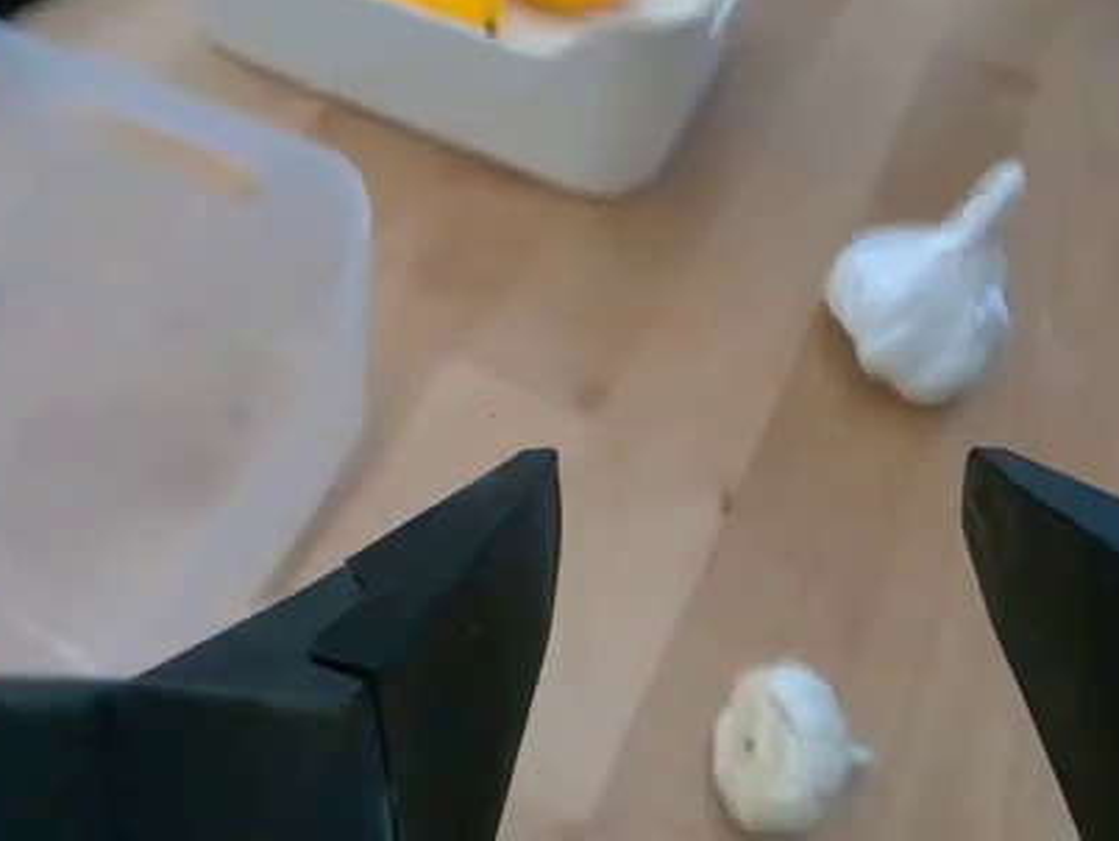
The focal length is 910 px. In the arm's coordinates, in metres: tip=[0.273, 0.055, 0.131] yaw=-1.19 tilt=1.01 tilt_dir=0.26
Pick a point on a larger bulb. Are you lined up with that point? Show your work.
Larger bulb: pixel (925, 302)
Spot straight below the gripper: (619, 765)
Gap right in the picture ≈ 0.079 m
Gap up in the picture ≈ 0.121 m
Picture right, in the arm's axes = (cos(yaw), sin(yaw)) = (cos(-1.19), sin(-1.19)) = (0.372, -0.928)
Picture up, in the arm's axes = (-sin(yaw), cos(yaw)) = (0.928, 0.372)
Move = gap right × picture right + gap up × picture up = 0.079 × (0.372, -0.928) + 0.121 × (0.928, 0.372) = (0.142, -0.028) m
Target = tip + move = (0.273, 0.055) + (0.142, -0.028) = (0.415, 0.027) m
Distance to move = √(0.142² + (-0.028)²) = 0.145 m
Lined up (within 0.02 m)? 0.145 ≥ 0.02, so no
